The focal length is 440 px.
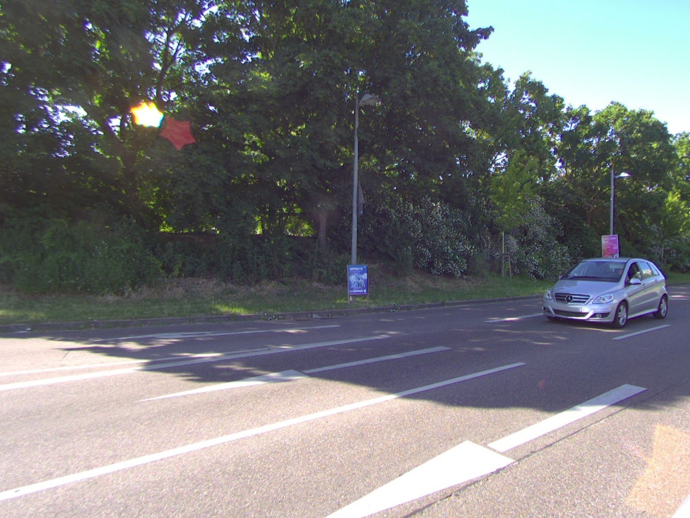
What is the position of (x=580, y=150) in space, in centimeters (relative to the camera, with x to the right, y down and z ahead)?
(1538, -682, 2832)

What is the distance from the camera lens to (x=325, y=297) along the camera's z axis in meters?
14.5

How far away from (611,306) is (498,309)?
12.3 feet

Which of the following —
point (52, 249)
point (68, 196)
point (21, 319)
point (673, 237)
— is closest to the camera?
point (21, 319)

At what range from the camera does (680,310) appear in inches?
507

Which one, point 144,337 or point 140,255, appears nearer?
point 144,337

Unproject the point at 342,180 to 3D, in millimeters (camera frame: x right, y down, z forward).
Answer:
(-82, -2774, 16269)

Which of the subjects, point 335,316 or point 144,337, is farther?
point 335,316

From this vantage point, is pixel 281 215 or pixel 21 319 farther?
pixel 281 215

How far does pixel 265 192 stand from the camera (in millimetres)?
14476

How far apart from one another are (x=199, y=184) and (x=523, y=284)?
50.8 feet

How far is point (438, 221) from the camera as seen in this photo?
833 inches

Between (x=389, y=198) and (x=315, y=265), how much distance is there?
8339 mm

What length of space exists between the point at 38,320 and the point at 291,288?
279 inches

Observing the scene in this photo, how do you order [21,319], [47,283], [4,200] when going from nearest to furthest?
[21,319] < [47,283] < [4,200]

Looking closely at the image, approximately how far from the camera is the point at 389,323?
10.4 metres

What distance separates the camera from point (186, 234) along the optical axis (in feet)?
54.7

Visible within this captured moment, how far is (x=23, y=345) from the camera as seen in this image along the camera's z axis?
770cm

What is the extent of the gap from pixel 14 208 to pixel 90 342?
27.2 feet

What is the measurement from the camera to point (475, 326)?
385 inches

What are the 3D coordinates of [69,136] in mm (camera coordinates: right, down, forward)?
(-7027, -3003, 11623)

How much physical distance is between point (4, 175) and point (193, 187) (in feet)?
22.5

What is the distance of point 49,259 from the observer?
12104 millimetres
